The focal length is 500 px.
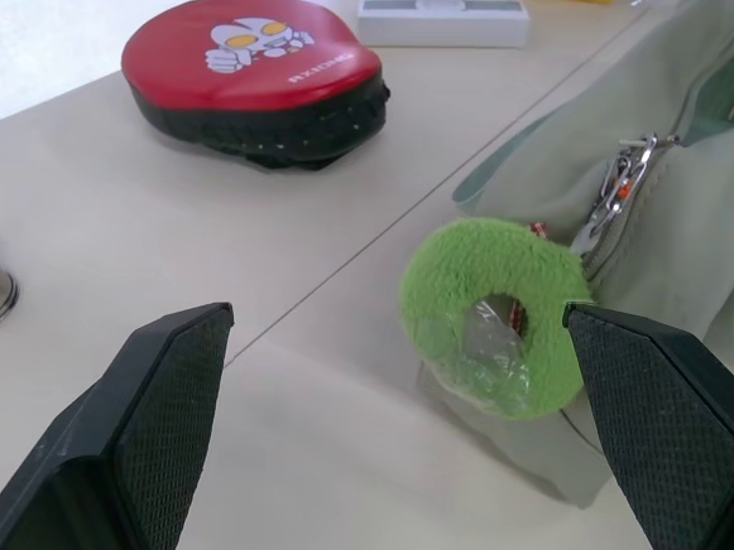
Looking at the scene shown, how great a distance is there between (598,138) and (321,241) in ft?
0.684

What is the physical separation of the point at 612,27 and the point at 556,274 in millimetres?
594

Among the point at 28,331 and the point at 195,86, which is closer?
the point at 28,331

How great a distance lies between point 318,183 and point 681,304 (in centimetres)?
30.0

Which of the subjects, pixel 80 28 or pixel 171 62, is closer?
pixel 171 62

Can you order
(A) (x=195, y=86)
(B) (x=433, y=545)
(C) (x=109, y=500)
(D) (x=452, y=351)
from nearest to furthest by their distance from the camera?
(C) (x=109, y=500) → (D) (x=452, y=351) → (B) (x=433, y=545) → (A) (x=195, y=86)

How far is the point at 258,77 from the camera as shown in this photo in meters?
0.375

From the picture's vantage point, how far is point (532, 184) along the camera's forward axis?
0.173 metres

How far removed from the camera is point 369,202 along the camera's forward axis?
0.385m

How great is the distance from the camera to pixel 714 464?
6.2cm

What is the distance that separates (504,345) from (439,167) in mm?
272

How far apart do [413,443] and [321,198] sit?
20.8cm

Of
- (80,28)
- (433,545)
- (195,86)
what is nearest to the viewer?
(433,545)

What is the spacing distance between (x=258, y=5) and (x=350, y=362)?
0.361 m

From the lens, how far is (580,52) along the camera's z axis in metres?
0.560

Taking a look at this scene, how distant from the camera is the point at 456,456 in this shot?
0.801 feet

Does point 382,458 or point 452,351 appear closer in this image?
point 452,351

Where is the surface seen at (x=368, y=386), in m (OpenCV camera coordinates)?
(0.001, 0.061, 0.272)

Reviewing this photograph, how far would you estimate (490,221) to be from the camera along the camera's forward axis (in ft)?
0.517

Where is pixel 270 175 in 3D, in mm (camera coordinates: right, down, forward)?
(-78, -81, 407)

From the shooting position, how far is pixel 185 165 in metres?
0.416

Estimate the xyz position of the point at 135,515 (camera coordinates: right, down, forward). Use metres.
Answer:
(-0.029, 0.030, 0.061)

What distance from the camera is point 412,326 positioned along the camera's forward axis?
0.164m
